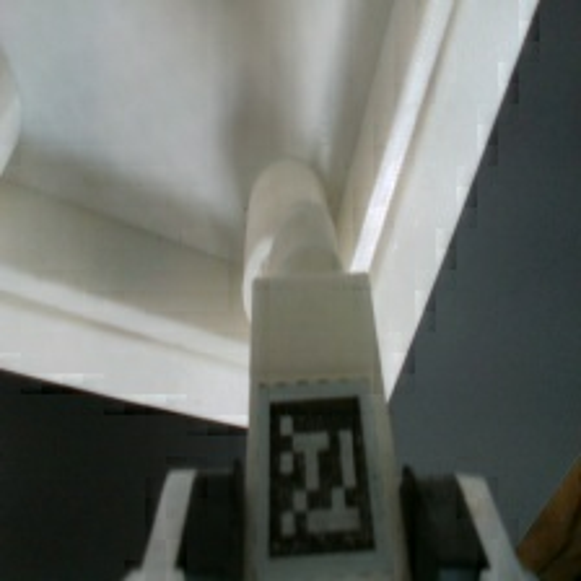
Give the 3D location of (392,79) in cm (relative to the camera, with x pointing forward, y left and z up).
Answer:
(12.6, -3.0, 3.6)

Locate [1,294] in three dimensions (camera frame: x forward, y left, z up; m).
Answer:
(0.144, 0.103, -0.002)

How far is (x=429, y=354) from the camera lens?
20.1 centimetres

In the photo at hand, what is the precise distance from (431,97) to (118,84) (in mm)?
104

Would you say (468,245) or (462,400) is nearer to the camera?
(468,245)

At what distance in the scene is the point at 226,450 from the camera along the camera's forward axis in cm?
22.5

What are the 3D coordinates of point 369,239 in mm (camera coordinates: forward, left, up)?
(139, -26, 9)

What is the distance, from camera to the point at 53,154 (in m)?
0.152

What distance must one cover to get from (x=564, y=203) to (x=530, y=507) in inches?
5.31

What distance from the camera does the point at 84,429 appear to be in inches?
8.38

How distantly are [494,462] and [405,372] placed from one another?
0.075 metres

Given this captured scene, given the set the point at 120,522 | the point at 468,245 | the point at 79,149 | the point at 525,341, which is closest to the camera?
the point at 79,149

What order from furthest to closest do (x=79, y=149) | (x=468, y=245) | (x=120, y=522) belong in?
(x=120, y=522) → (x=468, y=245) → (x=79, y=149)

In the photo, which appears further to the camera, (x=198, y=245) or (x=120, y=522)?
(x=120, y=522)

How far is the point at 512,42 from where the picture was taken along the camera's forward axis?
0.366 ft

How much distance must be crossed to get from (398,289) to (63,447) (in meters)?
0.181

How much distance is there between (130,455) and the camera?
22.3 cm

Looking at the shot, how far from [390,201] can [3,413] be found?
0.649ft

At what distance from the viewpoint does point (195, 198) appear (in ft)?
0.527

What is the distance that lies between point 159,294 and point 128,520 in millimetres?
131

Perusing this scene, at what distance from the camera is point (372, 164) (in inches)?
5.33

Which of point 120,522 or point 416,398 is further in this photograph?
point 120,522

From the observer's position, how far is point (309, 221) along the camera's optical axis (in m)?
0.114
